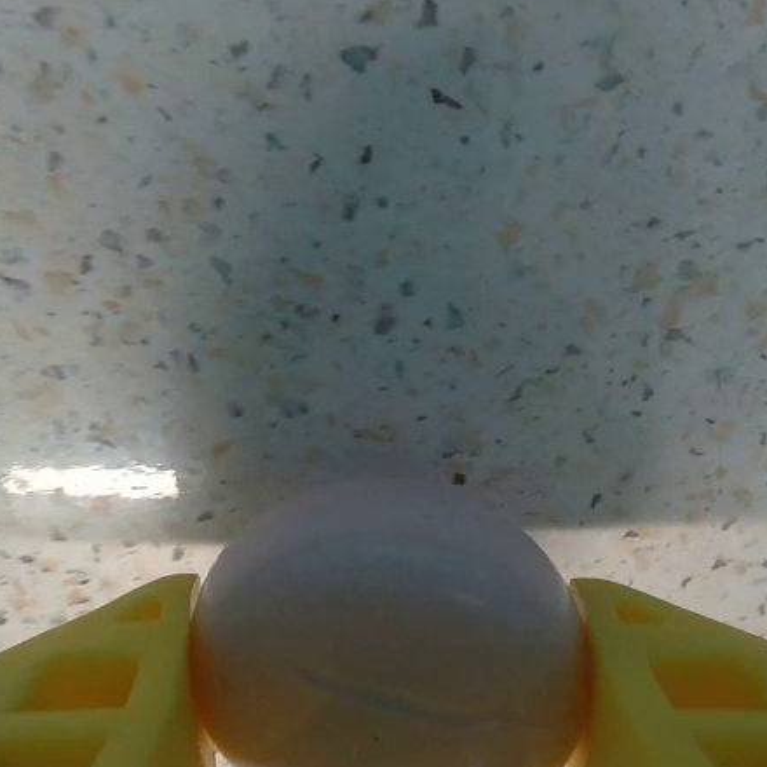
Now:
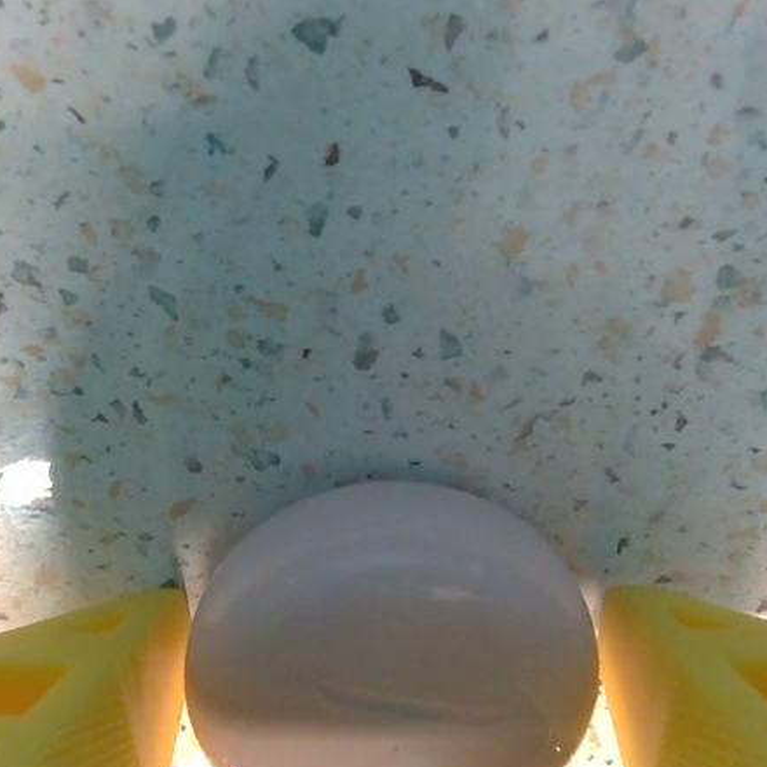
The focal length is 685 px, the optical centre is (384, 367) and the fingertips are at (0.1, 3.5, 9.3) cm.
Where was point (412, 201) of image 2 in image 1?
[429, 195]
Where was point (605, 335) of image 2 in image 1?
[585, 314]
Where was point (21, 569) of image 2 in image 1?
[82, 495]
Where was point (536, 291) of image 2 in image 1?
[527, 275]
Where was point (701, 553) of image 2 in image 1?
[664, 511]
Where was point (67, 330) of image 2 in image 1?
[140, 289]
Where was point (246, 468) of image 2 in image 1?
[279, 415]
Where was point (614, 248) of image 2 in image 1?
[593, 241]
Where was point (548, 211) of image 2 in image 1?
[539, 208]
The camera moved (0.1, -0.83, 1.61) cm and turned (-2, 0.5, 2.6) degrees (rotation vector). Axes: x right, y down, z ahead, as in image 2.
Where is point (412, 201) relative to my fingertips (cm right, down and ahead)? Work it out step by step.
Same point in image 1: (429, 195)
Lens distortion: small
With the camera's turn undone = (429, 195) rotated by (2, -0.5, -2.6) degrees = (415, 168)
Disparity in y = 168 − 201 = -33 px
Pixels from centre = 168 − 367 = -199 px
Depth = (focal length × move down − pixels from centre × move ahead) / disparity = (685 × (-0.83) − (-199) × 1.61) / (-33) = (-568.55 − (-320.39)) / (-33) = -248.16 / (-33) = 7.5 cm
Right of the camera = (x − centre x) × depth / focal length = (412 − 384) × 7.5 / 685 = 0.3 cm
Down from the camera = (y − centre y) × depth / focal length = (201 − 367) × 7.5 / 685 = -1.8 cm
From the fingertips = (right, down, depth) − fingertips = (0.3, -1.8, 7.5) − (0.1, 3.5, 9.3) = (0.2, -5.3, -1.8) cm
Between the fingers? no
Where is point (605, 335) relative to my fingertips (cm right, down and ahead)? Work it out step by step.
Same point in image 1: (585, 314)
Lens distortion: small
With the camera's turn undone = (585, 314) rotated by (2, -0.5, -2.6) degrees = (576, 281)
Disparity in y = 281 − 335 = -54 px
Pixels from centre = 281 − 367 = -86 px
Depth = (focal length × move down − pixels from centre × move ahead) / disparity = (685 × (-0.83) − (-86) × 1.61) / (-54) = (-568.55 − (-138.46)) / (-54) = -430.09 / (-54) = 8.0 cm
Right of the camera = (x − centre x) × depth / focal length = (605 − 384) × 8.0 / 685 = 2.6 cm
Down from the camera = (y − centre y) × depth / focal length = (335 − 367) × 8.0 / 685 = -0.4 cm
From the fingertips = (right, down, depth) − fingertips = (2.6, -0.4, 8.0) − (0.1, 3.5, 9.3) = (2.5, -3.9, -1.3) cm
Between the fingers? no
